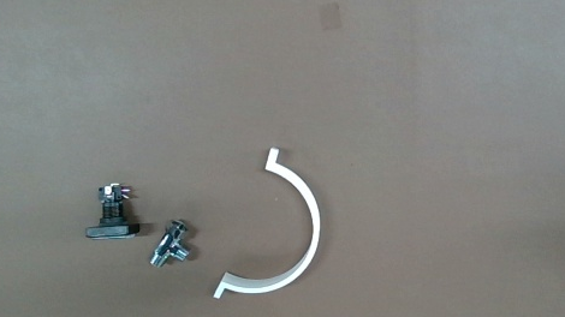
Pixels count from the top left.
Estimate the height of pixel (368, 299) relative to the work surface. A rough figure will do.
Around 0 centimeters.

